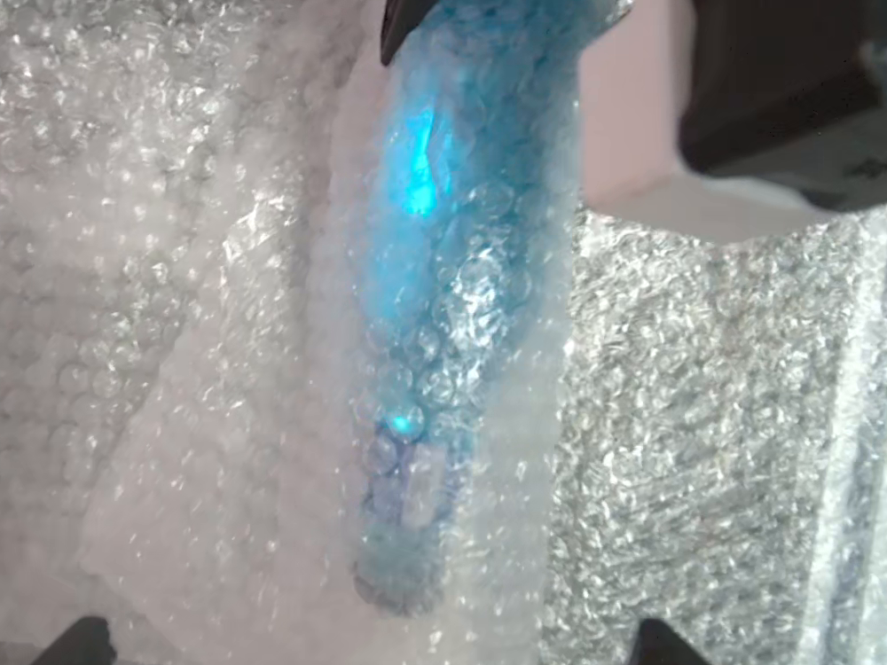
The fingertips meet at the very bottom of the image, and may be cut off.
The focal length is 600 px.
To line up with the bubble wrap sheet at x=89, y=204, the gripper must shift left.
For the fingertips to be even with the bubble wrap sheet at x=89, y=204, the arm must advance 146 mm.
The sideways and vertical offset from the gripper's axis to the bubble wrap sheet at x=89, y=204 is 100 mm to the left and 24 mm up.
